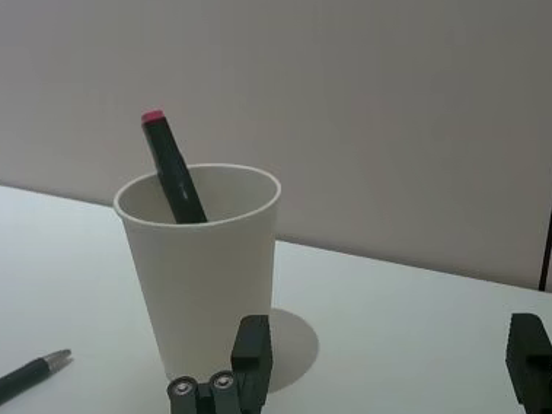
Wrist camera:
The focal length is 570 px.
Could you check which is nearer to the camera, point (x=31, y=373) or point (x=383, y=142)?
Point (x=31, y=373).
Could you check which is nearer to the camera, point (x=57, y=145) or point (x=156, y=255)?
Point (x=156, y=255).
Could you check which is nearer to the camera, point (x=292, y=79) or point (x=217, y=188)?
Point (x=217, y=188).
What distance separates point (x=77, y=158) from the camera (cm)?
60.5cm.
